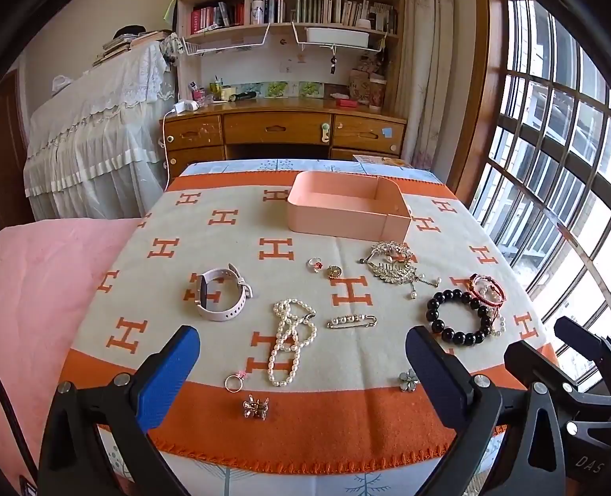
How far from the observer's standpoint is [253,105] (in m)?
0.994

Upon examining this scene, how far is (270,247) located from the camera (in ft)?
1.087

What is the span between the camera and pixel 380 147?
103.0 cm

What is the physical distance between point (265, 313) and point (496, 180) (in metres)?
1.087

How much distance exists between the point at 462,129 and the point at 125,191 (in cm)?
165.3

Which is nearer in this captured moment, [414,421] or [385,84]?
[414,421]

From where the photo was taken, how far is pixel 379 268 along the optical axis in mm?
305

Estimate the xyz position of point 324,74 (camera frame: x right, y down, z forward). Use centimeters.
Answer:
(12.4, -107.9, 123.1)

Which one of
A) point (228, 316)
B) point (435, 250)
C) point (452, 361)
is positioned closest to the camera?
point (452, 361)

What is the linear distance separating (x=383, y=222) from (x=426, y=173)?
0.395 metres

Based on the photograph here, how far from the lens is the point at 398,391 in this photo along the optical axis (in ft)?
0.608

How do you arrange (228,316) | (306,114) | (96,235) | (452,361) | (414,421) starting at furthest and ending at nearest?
(306,114) > (96,235) > (228,316) > (414,421) > (452,361)

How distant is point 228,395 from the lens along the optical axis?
179 millimetres

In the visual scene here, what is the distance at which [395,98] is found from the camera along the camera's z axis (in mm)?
1021

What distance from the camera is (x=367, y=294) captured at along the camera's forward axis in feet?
0.899

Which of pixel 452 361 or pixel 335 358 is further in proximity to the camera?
pixel 335 358

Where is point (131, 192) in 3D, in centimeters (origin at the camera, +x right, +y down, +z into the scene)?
(-94.8, -31.8, 105.8)

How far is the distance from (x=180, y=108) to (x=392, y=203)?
115.9 centimetres

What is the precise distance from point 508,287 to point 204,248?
47.0 centimetres

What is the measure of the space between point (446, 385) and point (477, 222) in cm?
48.0

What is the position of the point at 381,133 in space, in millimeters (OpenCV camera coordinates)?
(346, -524, 983)

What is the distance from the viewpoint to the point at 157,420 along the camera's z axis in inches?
2.24

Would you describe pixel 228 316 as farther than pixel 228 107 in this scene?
No
